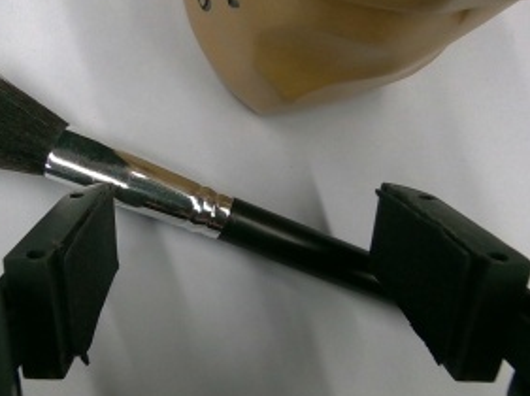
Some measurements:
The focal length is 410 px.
Input: What's the depth of the chrome ferrule at x=155, y=191 in this frame, in millimetres?
Output: Depth: 101 millimetres.
Input: How wide is the chrome ferrule at x=155, y=191, for grasping purposes, in millimetres?
Output: That'd be about 12 millimetres.
Input: What distance is there between the chrome ferrule at x=155, y=191 and the black handle at x=261, y=231, in millimetres?
Output: I'd say 28 millimetres.
Input: The chrome ferrule at x=155, y=191 — real length, in millimetres?
Output: It's 45 millimetres long.
